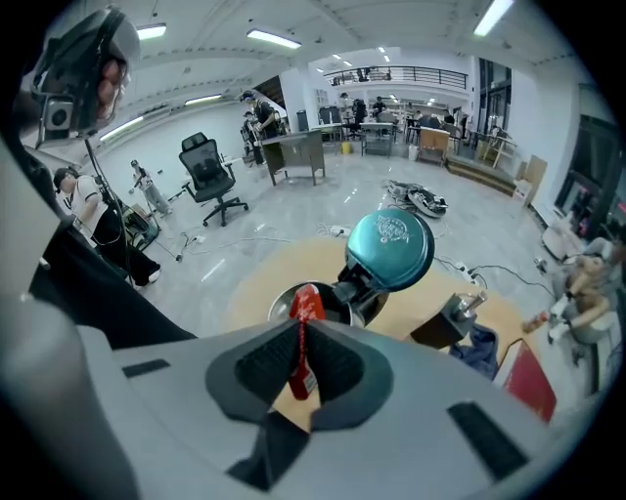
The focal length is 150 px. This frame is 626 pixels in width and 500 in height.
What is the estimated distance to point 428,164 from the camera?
7.776 ft

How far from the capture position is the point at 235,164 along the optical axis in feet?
6.821

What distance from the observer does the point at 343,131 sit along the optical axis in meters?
3.468

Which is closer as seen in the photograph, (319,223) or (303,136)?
(319,223)

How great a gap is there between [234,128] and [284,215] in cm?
497.5

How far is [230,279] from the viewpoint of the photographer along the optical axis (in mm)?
1100

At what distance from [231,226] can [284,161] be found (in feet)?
5.018

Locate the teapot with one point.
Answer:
(333, 296)

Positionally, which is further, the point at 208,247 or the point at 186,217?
the point at 186,217

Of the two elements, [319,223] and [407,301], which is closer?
[407,301]

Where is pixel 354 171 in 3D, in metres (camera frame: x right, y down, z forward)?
(0.870, -1.385, 2.364)

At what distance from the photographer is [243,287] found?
0.452 m

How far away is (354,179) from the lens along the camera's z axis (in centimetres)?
211.2

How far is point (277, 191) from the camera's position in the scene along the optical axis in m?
2.163

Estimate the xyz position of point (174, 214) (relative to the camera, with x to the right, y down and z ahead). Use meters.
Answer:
(-2.903, -0.781, 2.597)

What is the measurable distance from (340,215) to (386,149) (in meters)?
3.079

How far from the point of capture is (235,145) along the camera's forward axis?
4288 millimetres

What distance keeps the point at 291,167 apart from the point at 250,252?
1.794 metres
